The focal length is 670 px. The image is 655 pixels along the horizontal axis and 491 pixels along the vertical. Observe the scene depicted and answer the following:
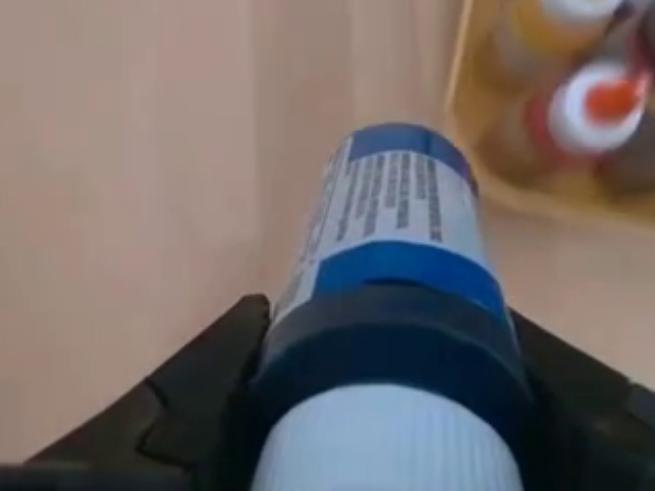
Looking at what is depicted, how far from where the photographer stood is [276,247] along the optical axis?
325 millimetres

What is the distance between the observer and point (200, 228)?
323 mm

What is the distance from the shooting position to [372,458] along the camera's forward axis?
0.062 m

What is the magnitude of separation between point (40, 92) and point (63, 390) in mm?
147

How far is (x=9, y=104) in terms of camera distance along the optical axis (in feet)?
1.054

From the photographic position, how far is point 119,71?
32.4cm

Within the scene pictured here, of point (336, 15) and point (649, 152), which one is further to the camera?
point (336, 15)

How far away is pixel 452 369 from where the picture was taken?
72 millimetres

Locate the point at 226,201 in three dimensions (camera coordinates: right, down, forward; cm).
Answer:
(-4.9, -2.1, 32.4)

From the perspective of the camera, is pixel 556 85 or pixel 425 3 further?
pixel 425 3

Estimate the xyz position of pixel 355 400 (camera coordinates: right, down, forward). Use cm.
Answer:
(0.3, 1.5, 6.8)

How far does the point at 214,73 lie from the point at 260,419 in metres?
0.277

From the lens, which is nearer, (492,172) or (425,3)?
(492,172)

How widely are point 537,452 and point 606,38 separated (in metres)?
0.246

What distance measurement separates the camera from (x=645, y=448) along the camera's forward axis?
0.063 meters

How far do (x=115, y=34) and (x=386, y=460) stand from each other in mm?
312

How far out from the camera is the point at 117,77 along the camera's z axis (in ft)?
1.064

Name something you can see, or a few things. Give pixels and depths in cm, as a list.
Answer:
- white cap (388,487): 5.9 cm
